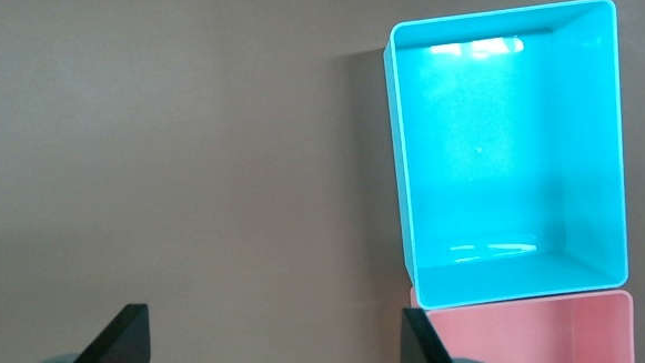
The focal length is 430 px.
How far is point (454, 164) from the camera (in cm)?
57.0
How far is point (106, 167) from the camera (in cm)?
56.9
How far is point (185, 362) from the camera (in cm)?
59.3
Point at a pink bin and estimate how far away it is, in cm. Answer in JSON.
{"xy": [574, 341], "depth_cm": 58.9}
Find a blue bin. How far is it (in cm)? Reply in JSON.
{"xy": [505, 97], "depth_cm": 56.2}
